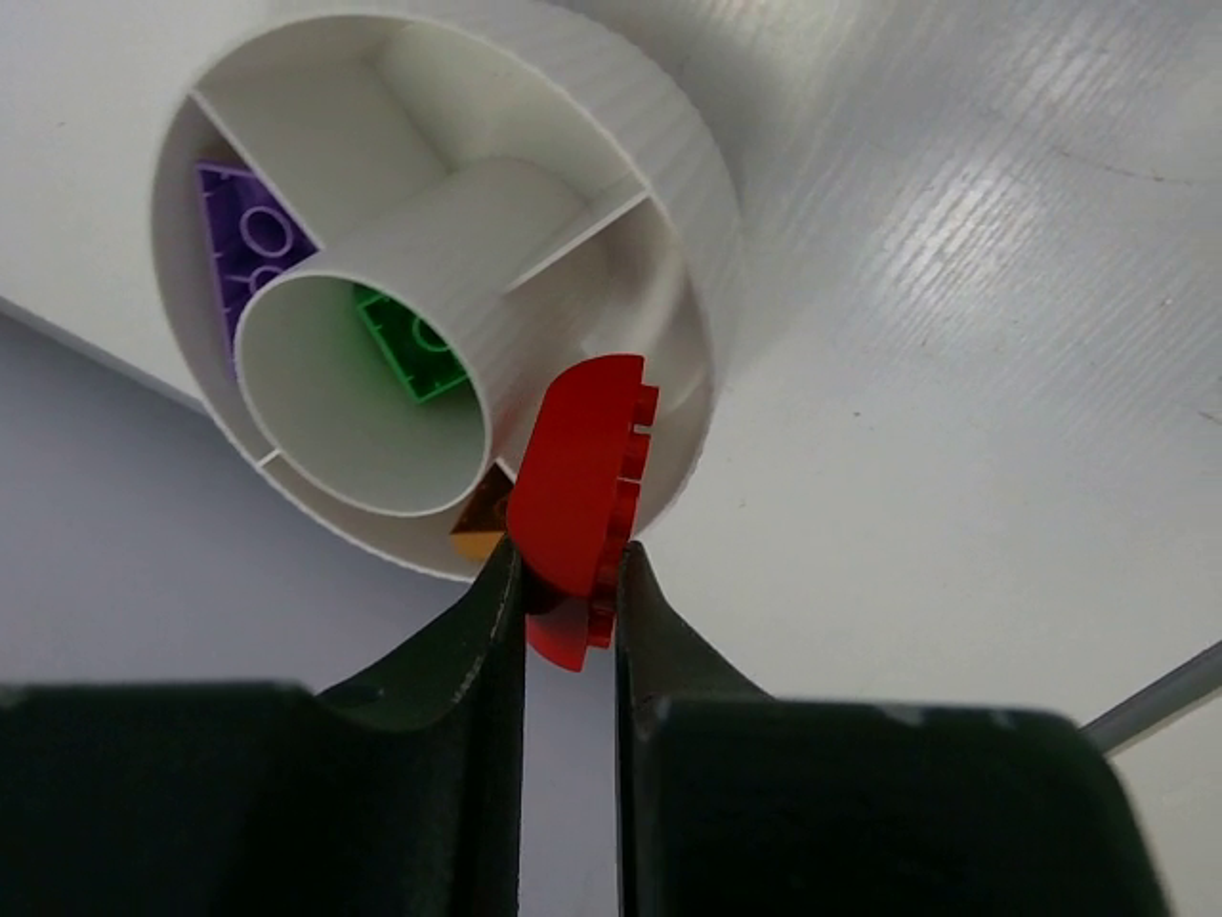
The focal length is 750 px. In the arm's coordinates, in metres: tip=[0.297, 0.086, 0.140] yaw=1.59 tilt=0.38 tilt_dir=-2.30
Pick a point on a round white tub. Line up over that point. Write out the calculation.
Round white tub: at (650, 172)
Where the gripper would land: (578, 552)
Gap right in the picture ≈ -0.001 m
Gap up in the picture ≈ 0.061 m
Picture right, in the arm's axes = (cos(yaw), sin(yaw)) = (cos(1.59), sin(1.59)) = (-0.019, 1.000)
Picture up, in the arm's axes = (-sin(yaw), cos(yaw)) = (-1.000, -0.019)
Move = gap right × picture right + gap up × picture up = -0.001 × (-0.019, 1.000) + 0.061 × (-1.000, -0.019) = (-0.061, -0.002) m
Goal = tip + move = (0.297, 0.086) + (-0.061, -0.002) = (0.236, 0.084) m
Length of the move = √((-0.061)² + (-0.002)²) = 0.061 m
Lined up to begin with (within 0.02 m)? 0.061 ≥ 0.02, so no
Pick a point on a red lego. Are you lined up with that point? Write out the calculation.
Red lego: at (583, 497)
Where the gripper would land: (578, 552)
Gap right in the picture ≈ -0.001 m
Gap up in the picture ≈ 0.011 m
Picture right, in the arm's axes = (cos(yaw), sin(yaw)) = (cos(1.59), sin(1.59)) = (-0.019, 1.000)
Picture up, in the arm's axes = (-sin(yaw), cos(yaw)) = (-1.000, -0.019)
Move = gap right × picture right + gap up × picture up = -0.001 × (-0.019, 1.000) + 0.011 × (-1.000, -0.019) = (-0.011, -0.001) m
Goal = tip + move = (0.297, 0.086) + (-0.011, -0.001) = (0.286, 0.085) m
Length of the move = √((-0.011)² + (-0.001)²) = 0.011 m
Lined up (within 0.02 m)? 0.011 < 0.02, so yes
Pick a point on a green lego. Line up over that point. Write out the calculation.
Green lego: at (411, 344)
Where the gripper would land: (578, 552)
Gap right in the picture ≈ -0.069 m
Gap up in the picture ≈ 0.007 m
Picture right, in the arm's axes = (cos(yaw), sin(yaw)) = (cos(1.59), sin(1.59)) = (-0.019, 1.000)
Picture up, in the arm's axes = (-sin(yaw), cos(yaw)) = (-1.000, -0.019)
Move = gap right × picture right + gap up × picture up = -0.069 × (-0.019, 1.000) + 0.007 × (-1.000, -0.019) = (-0.006, -0.069) m
Goal = tip + move = (0.297, 0.086) + (-0.006, -0.069) = (0.291, 0.017) m
Length of the move = √((-0.006)² + (-0.069)²) = 0.069 m
Lined up to begin with (within 0.02 m)? 0.069 ≥ 0.02, so no
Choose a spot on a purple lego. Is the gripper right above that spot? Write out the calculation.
Purple lego: at (245, 237)
Where the gripper would land: (578, 552)
Gap right in the picture ≈ -0.114 m
Gap up in the picture ≈ 0.033 m
Picture right, in the arm's axes = (cos(yaw), sin(yaw)) = (cos(1.59), sin(1.59)) = (-0.019, 1.000)
Picture up, in the arm's axes = (-sin(yaw), cos(yaw)) = (-1.000, -0.019)
Move = gap right × picture right + gap up × picture up = -0.114 × (-0.019, 1.000) + 0.033 × (-1.000, -0.019) = (-0.031, -0.115) m
Goal = tip + move = (0.297, 0.086) + (-0.031, -0.115) = (0.266, -0.029) m
Length of the move = √((-0.031)² + (-0.115)²) = 0.119 m
Lined up (within 0.02 m)? 0.119 ≥ 0.02, so no
